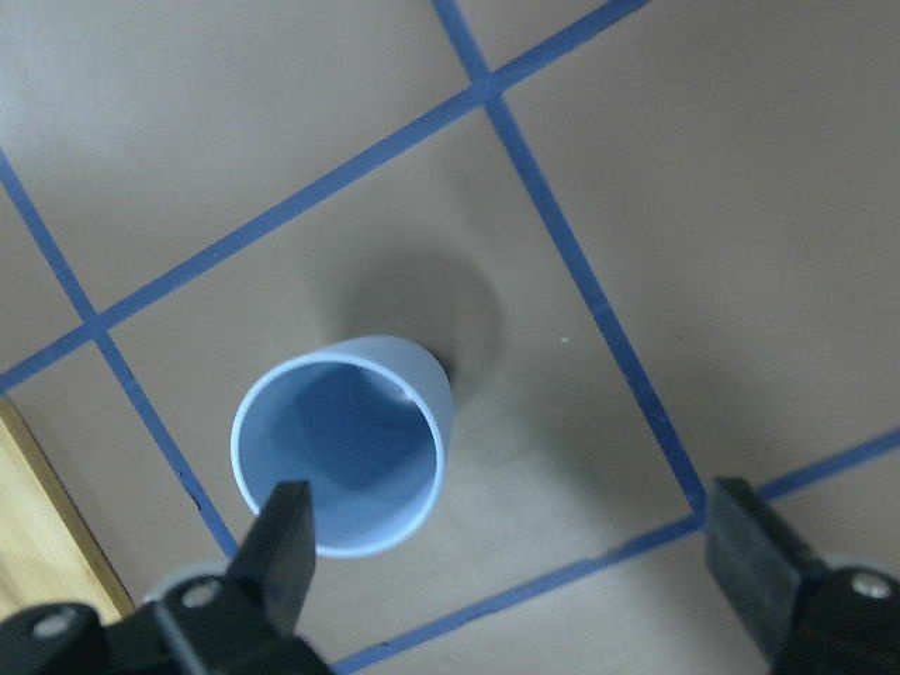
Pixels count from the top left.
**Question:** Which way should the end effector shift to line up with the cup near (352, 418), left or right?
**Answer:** left

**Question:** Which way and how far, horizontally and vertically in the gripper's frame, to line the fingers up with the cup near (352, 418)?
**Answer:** Left by 6.8 cm, then down by 3.5 cm.

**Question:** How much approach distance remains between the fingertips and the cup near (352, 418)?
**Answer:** Approximately 15.6 cm.

